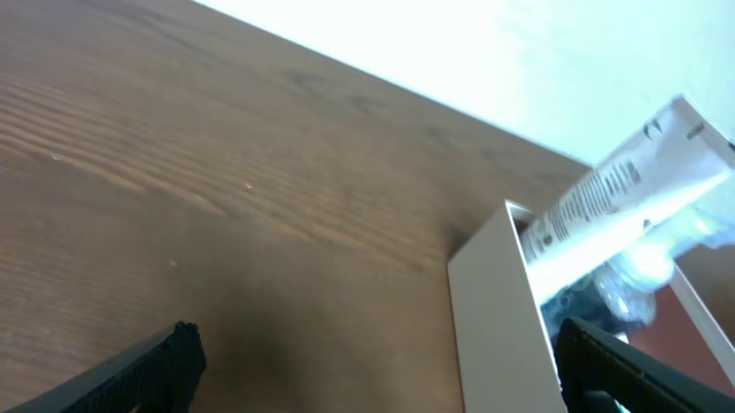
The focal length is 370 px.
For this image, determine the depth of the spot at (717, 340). 290 millimeters
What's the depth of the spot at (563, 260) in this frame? 238 millimeters
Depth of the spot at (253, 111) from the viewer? 396 millimeters
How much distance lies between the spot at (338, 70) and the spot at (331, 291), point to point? 359 millimeters
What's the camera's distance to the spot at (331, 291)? 287 millimeters
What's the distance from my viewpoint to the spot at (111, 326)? 213 millimeters
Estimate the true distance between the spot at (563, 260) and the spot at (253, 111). 324 millimeters
